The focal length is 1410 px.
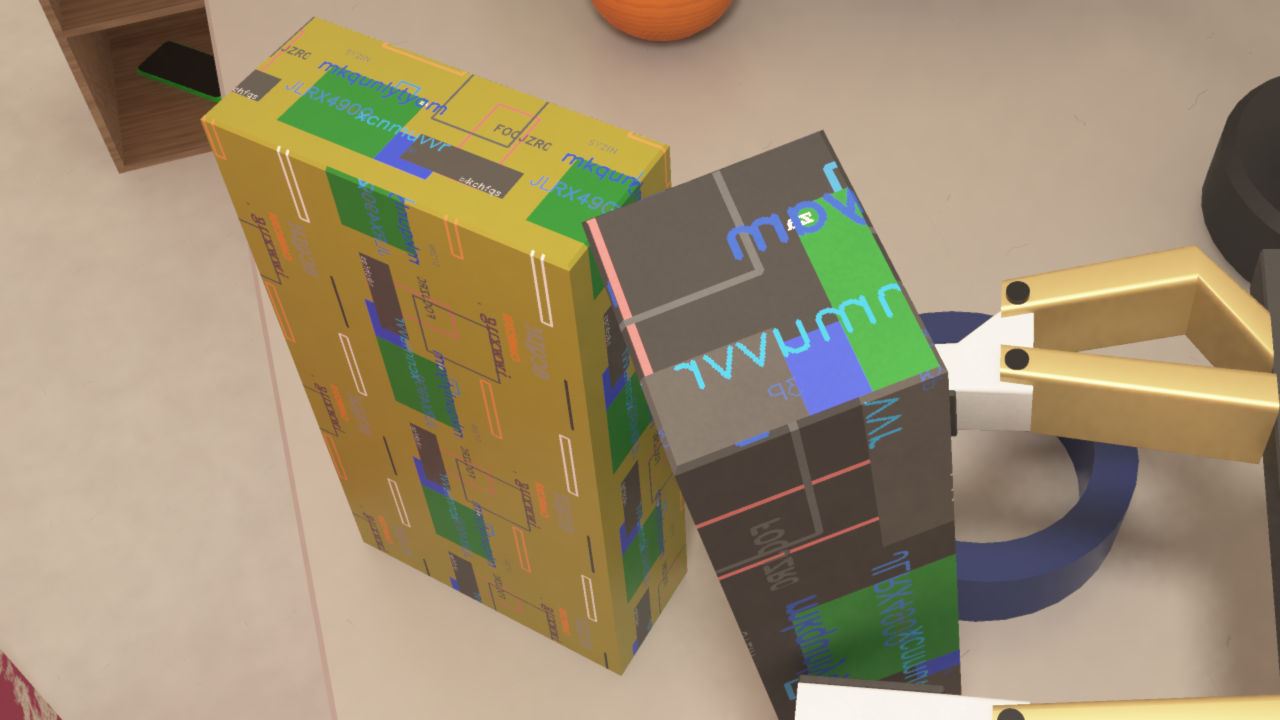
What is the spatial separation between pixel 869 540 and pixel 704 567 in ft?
0.747

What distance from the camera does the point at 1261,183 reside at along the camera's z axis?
48.2 cm

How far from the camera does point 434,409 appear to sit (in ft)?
1.159

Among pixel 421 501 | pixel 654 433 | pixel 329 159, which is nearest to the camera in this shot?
pixel 329 159

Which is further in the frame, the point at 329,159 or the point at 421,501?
the point at 421,501

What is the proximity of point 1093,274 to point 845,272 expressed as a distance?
101mm

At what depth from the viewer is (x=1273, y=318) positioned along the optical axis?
26.2 centimetres

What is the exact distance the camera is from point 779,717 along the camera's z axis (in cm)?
27.1

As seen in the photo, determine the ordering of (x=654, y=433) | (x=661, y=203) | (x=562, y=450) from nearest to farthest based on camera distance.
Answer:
(x=661, y=203), (x=562, y=450), (x=654, y=433)

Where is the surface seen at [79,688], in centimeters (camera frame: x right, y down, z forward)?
(-53.8, 31.5, 135.4)

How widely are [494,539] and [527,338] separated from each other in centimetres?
10.6

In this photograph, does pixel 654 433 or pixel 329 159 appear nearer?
pixel 329 159

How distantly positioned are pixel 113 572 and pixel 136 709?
160mm

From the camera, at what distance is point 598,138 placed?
0.981 feet

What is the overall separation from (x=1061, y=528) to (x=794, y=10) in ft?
0.930

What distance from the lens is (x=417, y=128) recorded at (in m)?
0.304

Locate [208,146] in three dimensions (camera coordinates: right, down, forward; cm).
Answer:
(-55.4, -27.4, 181.0)

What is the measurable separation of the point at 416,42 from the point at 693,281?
0.443 m

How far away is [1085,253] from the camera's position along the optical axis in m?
0.513

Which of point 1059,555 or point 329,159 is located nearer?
point 329,159

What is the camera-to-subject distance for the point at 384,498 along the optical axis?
0.414 metres

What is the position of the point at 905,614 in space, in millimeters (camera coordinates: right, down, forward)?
(46, 44, 246)

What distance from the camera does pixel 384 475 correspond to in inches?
15.80
